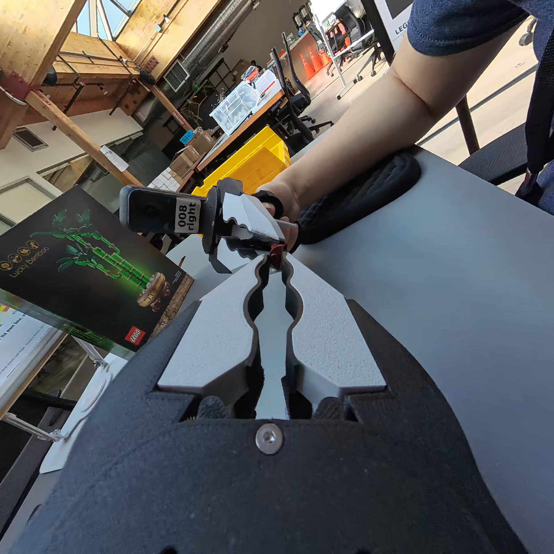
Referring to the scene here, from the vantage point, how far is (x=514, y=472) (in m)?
0.111

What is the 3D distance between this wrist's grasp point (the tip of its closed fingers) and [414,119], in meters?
0.285

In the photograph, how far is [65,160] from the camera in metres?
4.858

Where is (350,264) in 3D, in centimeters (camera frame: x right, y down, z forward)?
(8.3, -1.4, 26.3)

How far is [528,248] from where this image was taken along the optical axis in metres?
0.165

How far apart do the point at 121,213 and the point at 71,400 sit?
1.278m

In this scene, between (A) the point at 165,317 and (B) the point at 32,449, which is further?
(B) the point at 32,449

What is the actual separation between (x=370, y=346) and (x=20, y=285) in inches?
16.81

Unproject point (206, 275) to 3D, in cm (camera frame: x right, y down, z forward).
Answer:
(-15.3, -0.3, 50.5)

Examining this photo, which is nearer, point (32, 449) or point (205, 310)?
point (205, 310)

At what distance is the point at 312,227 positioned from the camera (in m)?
0.325

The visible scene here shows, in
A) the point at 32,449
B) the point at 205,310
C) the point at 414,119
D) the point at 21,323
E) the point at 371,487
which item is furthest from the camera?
the point at 32,449

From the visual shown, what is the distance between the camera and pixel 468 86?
0.271 meters

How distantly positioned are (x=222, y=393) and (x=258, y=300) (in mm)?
44

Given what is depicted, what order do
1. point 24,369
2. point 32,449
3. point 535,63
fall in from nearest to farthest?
point 24,369 → point 32,449 → point 535,63

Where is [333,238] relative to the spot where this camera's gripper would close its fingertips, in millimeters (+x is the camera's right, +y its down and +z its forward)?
(76, -37, 158)

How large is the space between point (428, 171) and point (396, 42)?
2.157 feet

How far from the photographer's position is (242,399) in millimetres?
232

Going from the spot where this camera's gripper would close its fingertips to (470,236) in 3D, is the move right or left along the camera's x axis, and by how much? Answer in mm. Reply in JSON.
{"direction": "right", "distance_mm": 165}

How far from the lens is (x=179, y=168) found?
4325mm

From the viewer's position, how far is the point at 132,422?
5.7 cm

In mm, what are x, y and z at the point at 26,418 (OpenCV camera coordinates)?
(-992, 561, 920)

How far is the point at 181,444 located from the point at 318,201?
14.03 inches

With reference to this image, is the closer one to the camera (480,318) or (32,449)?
(480,318)

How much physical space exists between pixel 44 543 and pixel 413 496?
6.5 centimetres

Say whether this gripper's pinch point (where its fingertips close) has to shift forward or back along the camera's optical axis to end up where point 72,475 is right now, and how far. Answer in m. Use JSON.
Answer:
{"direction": "back", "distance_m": 0.104}

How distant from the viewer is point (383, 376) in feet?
0.218
